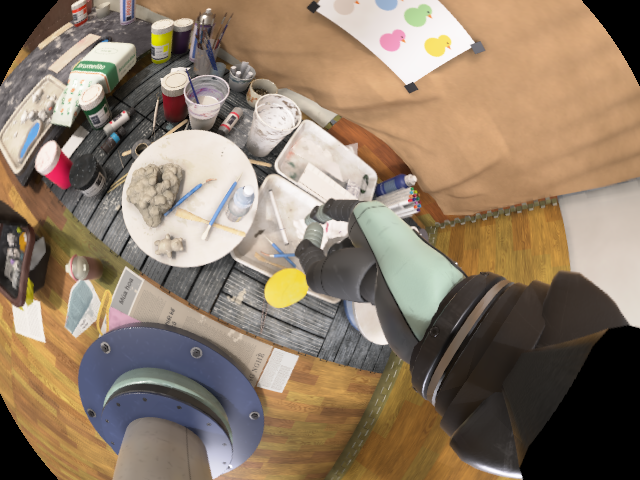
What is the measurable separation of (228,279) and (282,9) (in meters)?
0.681

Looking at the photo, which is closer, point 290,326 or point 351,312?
point 290,326

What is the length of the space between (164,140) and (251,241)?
0.984ft

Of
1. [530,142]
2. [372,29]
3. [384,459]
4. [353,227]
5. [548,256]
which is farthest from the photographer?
[384,459]

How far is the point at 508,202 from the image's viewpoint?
52.7 cm

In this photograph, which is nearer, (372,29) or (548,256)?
(372,29)

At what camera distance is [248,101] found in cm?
49.0

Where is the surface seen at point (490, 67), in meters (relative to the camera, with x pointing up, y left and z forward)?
(0.379, -0.375, 0.249)

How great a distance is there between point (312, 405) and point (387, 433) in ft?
0.931

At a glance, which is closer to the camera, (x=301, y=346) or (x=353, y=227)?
(x=353, y=227)

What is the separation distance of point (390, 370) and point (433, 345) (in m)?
0.751

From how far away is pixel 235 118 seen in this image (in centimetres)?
45.5

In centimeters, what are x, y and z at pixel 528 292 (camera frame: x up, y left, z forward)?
(-1.5, -6.1, 4.0)

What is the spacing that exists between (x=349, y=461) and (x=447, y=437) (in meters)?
0.378

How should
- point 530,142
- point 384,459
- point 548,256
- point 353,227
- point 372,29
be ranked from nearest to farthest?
point 353,227
point 372,29
point 530,142
point 548,256
point 384,459

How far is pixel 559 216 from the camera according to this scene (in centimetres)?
36.3

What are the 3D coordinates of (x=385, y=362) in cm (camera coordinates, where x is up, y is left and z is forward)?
(-42.7, -22.9, 63.9)

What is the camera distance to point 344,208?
155 mm

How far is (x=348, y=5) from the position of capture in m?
0.257

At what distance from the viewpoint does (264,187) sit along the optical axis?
483 mm

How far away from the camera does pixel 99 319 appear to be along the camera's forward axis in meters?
0.268

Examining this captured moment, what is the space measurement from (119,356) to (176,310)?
18.0cm

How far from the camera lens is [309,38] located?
369mm
